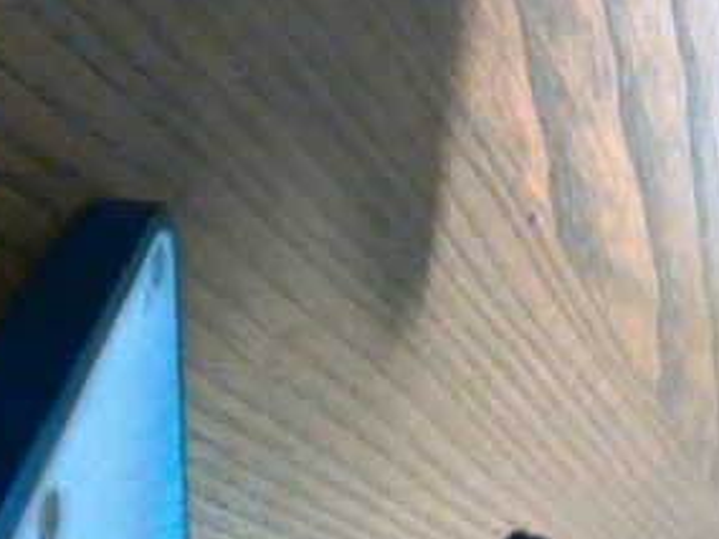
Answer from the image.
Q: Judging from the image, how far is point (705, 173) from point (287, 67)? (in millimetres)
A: Approx. 113 millimetres.
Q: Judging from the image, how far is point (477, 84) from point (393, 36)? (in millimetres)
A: Approx. 18 millimetres.
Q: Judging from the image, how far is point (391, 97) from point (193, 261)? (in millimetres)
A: Approx. 31 millimetres.
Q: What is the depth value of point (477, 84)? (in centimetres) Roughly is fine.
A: Approx. 11 centimetres.
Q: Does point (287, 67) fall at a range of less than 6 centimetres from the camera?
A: No.
